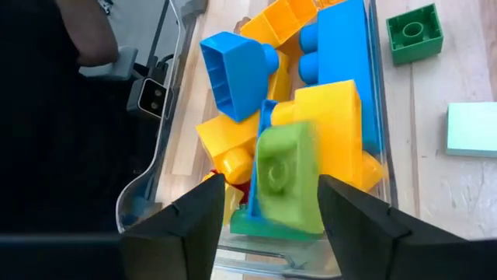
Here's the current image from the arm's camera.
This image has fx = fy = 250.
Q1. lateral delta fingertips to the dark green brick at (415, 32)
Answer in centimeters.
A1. 12.0 centimeters to the right to line up with the dark green brick at (415, 32).

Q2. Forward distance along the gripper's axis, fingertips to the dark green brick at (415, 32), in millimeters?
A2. The dark green brick at (415, 32) is 117 millimeters ahead.

